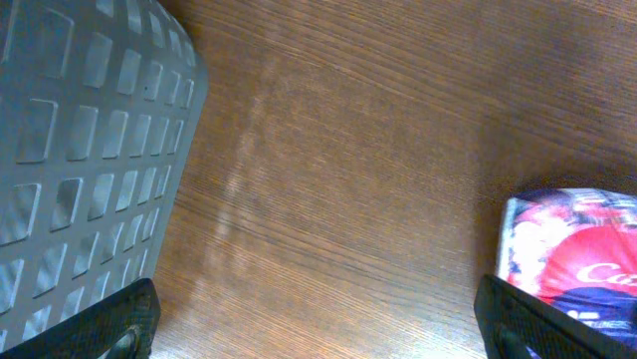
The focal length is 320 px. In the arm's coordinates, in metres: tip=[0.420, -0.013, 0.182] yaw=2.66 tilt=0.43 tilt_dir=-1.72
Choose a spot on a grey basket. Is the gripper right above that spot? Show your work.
Grey basket: at (105, 76)
Where the gripper would land: (350, 208)
Offset right in the picture ≈ -0.115 m
Offset up in the picture ≈ 0.081 m
Picture right, in the arm's axes = (cos(yaw), sin(yaw)) = (cos(2.66), sin(2.66)) = (-0.886, 0.463)
Picture up, in the arm's axes = (-sin(yaw), cos(yaw)) = (-0.463, -0.886)
Move = offset right * picture right + offset up * picture up = -0.115 * (-0.886, 0.463) + 0.081 * (-0.463, -0.886) = (0.064, -0.125) m
New position = tip + move = (0.420, -0.013) + (0.064, -0.125) = (0.484, -0.138) m
Length of the move = sqrt(0.064^2 + (-0.125)^2) = 0.140 m
Lined up (within 0.02 m)? 0.140 >= 0.02, so no
